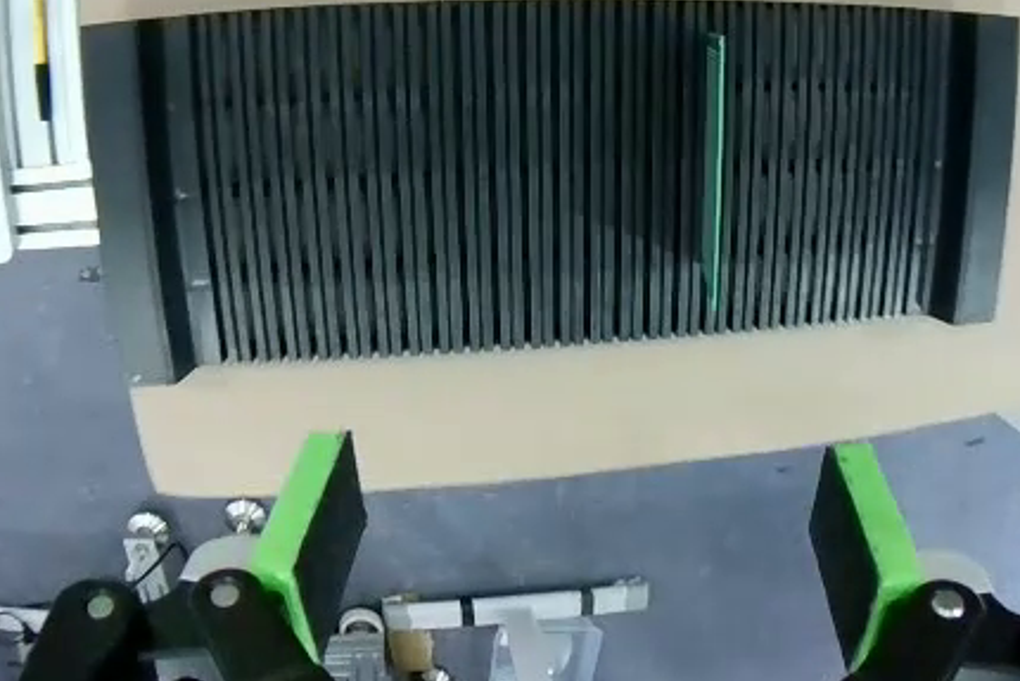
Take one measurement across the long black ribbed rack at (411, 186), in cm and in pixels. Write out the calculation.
Real span: about 17.7 cm
Edges: (573, 0), (597, 343)
Apparent span = sqrt((597 - 573)^2 + (343 - 0)^2) = 344 px
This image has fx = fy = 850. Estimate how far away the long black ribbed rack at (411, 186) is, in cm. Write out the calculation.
Distance = focal length * real span / apparent span = 850 * 17.7 / 344 = 43.7 cm
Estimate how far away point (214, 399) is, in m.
0.438
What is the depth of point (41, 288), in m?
1.246
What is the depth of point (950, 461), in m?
1.640
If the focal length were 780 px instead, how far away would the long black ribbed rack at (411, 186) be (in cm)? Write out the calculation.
Distance = focal length * real span / apparent span = 780 * 17.7 / 344 = 40.1 cm
